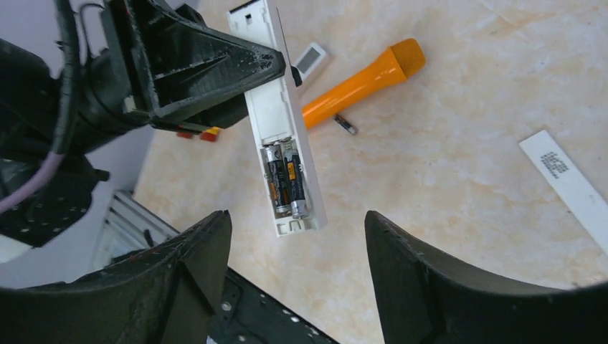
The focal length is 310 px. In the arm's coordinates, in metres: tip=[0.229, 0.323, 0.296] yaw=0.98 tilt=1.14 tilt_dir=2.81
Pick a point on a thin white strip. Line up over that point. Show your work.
Thin white strip: at (588, 206)
Spot straight below the gripper: (408, 230)
Gap right in the image ≈ 0.178 m
Gap up in the image ≈ 0.022 m
Image right, in the arm's axes = (cos(yaw), sin(yaw)) = (cos(0.98), sin(0.98)) = (0.557, 0.830)
Image up, in the arm's axes = (-sin(yaw), cos(yaw)) = (-0.830, 0.557)
Move = gap right × image right + gap up × image up = 0.178 × (0.557, 0.830) + 0.022 × (-0.830, 0.557) = (0.081, 0.160) m
New position = tip + move = (0.229, 0.323) + (0.081, 0.160) = (0.310, 0.483) m
Distance to move = √(0.081² + 0.160²) = 0.179 m
Already lined up (within 0.02 m)? 0.179 ≥ 0.02, so no
